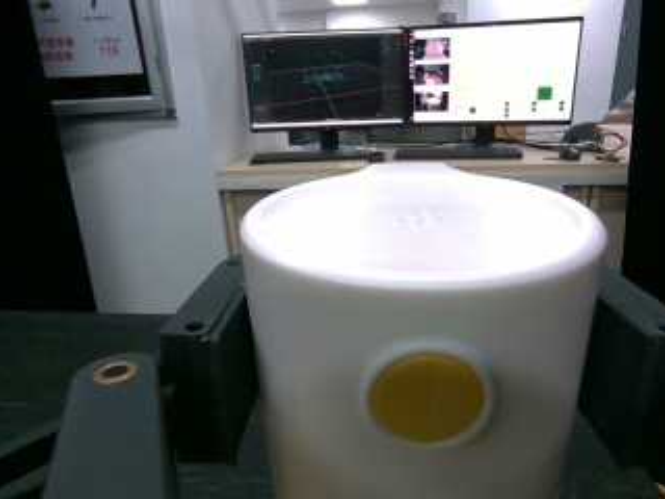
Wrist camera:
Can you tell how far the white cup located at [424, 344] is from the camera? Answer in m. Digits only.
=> 0.056
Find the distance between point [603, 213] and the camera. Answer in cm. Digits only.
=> 131.9
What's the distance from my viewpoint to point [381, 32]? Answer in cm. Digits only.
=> 159.3
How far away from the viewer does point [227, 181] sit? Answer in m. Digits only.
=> 1.505
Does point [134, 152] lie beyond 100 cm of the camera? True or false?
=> true
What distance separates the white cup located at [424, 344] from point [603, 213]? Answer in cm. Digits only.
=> 151.1
